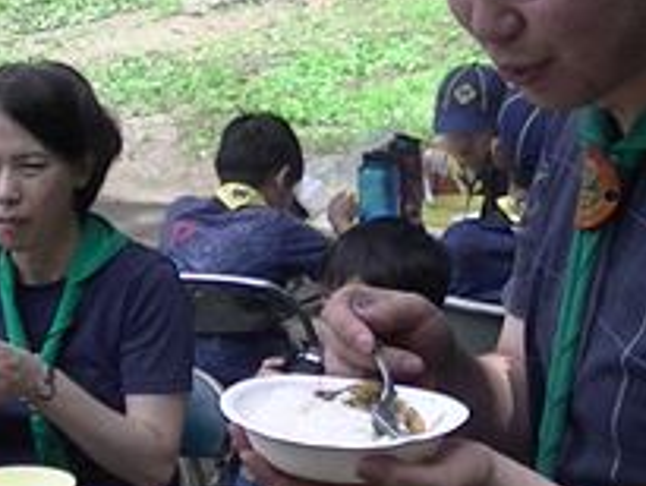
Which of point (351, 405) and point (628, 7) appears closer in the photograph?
point (628, 7)

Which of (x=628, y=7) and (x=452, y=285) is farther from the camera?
(x=452, y=285)

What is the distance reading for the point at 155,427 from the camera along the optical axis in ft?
11.3

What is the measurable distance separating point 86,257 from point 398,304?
5.36ft

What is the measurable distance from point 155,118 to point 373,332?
8974 millimetres

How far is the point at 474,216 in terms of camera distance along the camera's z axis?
542 centimetres

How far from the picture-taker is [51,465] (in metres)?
3.44

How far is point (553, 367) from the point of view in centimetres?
184

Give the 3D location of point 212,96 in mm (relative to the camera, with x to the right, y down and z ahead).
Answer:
(-608, -810, 11113)

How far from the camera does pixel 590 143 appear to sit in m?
1.83

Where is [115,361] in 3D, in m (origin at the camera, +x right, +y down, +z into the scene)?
(-0.36, 0.20, 3.51)

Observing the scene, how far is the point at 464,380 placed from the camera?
2024mm

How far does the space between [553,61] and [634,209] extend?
17cm

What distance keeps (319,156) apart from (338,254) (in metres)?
5.32

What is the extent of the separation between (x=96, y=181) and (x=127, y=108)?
7.48 meters

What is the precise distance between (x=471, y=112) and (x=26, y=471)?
3014 mm

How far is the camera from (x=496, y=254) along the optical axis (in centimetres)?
488

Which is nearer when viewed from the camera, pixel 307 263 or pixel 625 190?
pixel 625 190

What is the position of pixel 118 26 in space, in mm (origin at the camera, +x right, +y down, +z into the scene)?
(-1333, -1408, 13125)

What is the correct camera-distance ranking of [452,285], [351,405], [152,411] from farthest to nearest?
[452,285], [152,411], [351,405]

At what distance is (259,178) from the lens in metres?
5.32

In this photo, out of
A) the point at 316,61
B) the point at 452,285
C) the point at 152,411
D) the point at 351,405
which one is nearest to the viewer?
the point at 351,405

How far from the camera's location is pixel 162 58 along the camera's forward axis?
39.6 ft
